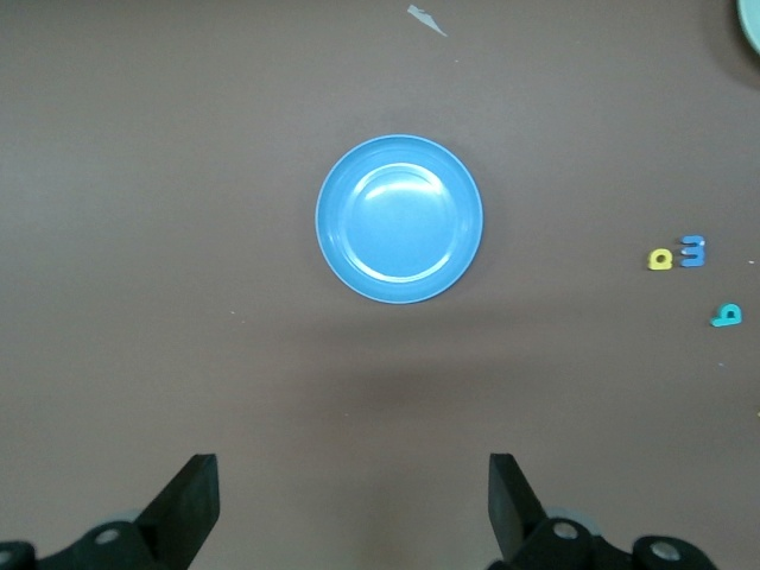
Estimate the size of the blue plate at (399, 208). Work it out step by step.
Actual span ≈ 19.8 cm
Edges: (399, 134), (399, 303)
Span in the image = 303 - 134 = 169 px
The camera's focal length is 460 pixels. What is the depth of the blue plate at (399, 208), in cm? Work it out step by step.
Depth = focal length · actual span / span in the image = 460 · 19.8 / 169 = 53.9 cm
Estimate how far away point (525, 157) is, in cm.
54.3
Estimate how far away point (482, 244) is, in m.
0.563
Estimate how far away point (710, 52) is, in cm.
50.9
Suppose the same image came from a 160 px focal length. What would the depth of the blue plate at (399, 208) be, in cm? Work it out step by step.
Depth = focal length · actual span / span in the image = 160 · 19.8 / 169 = 18.7 cm
